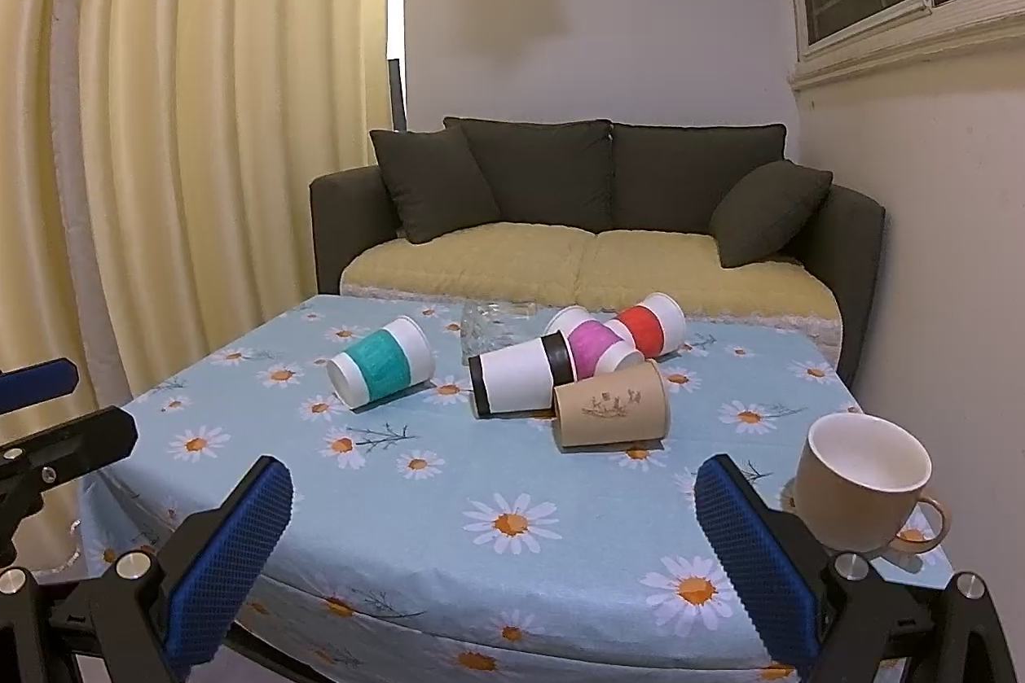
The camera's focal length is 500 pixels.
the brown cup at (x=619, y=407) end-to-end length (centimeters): 9
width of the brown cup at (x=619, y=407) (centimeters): 6
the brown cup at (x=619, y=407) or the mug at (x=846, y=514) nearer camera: mug
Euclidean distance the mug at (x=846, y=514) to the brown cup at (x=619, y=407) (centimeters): 20
